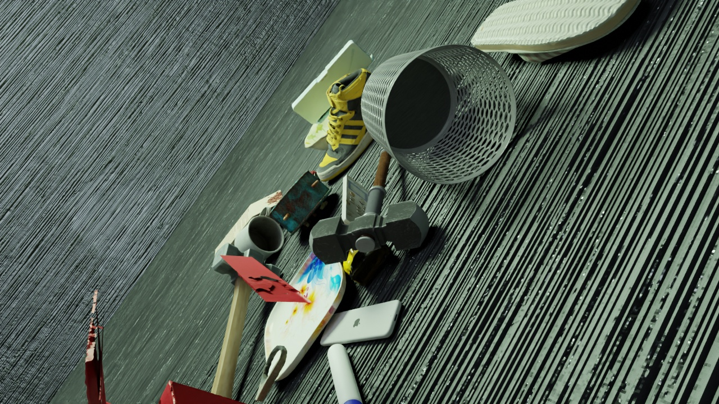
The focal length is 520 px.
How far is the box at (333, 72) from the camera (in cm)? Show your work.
Endpoints: (362, 49), (302, 117)
Real size ≈ 20.2 cm
Size in pixels = √((362 - 302)² + (117 - 49)²) = 91 px
Distance = focal length · real size / size in pixels = 520 · 20.2 / 91 = 115.4 cm
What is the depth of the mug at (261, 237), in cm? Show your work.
Endpoints: (273, 218), (242, 252)
Real size ≈ 9.6 cm
Size in pixels = √((273 - 242)² + (252 - 218)²) = 46 px
Distance = focal length · real size / size in pixels = 520 · 9.6 / 46 = 108.5 cm
